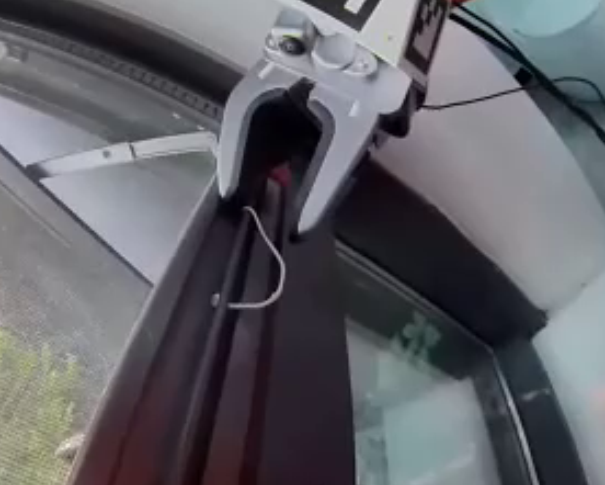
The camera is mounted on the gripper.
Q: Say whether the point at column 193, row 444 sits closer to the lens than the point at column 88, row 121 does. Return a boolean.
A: true
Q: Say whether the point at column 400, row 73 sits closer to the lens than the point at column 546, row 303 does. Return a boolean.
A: true
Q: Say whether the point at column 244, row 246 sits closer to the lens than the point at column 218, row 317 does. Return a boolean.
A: false
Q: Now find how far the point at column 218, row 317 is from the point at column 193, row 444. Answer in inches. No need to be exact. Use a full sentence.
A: The distance separating the point at column 193, row 444 and the point at column 218, row 317 is roughly 2 inches.
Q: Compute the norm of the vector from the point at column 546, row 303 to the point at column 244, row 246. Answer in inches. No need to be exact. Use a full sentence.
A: Measured in 3D, the distance from the point at column 546, row 303 to the point at column 244, row 246 is 29 inches.
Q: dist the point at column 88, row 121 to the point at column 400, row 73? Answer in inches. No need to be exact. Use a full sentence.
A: From the point at column 88, row 121 to the point at column 400, row 73 it is 18 inches.
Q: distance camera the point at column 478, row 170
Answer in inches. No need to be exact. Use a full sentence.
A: The point at column 478, row 170 appears at a camera distance of 21 inches.
